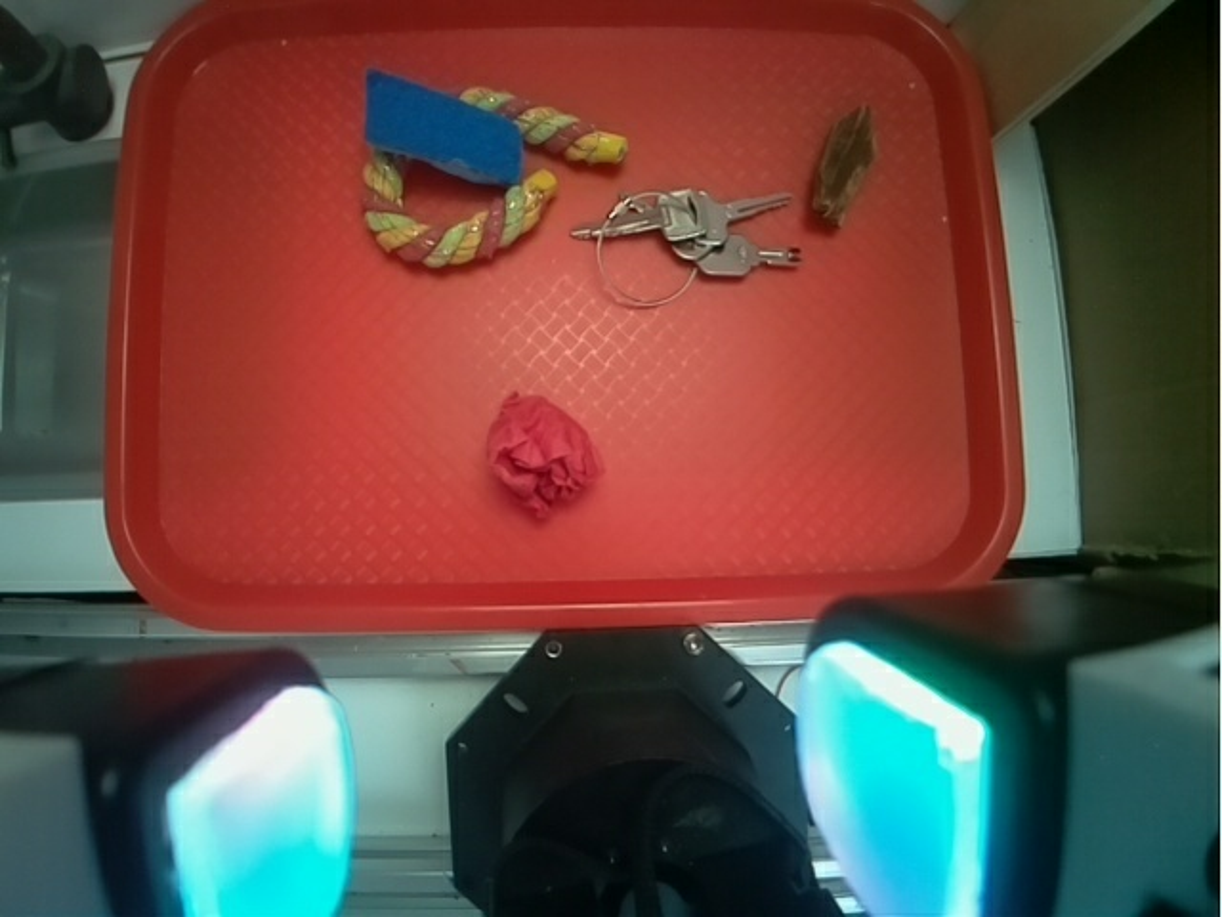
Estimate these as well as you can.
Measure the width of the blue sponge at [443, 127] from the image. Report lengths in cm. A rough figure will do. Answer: about 3 cm
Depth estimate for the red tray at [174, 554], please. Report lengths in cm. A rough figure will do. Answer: about 28 cm
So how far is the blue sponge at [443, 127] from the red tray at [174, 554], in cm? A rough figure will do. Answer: about 22 cm
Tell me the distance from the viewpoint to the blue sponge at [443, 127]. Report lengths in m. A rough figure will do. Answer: about 0.26 m
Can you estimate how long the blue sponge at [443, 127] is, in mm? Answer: about 67 mm
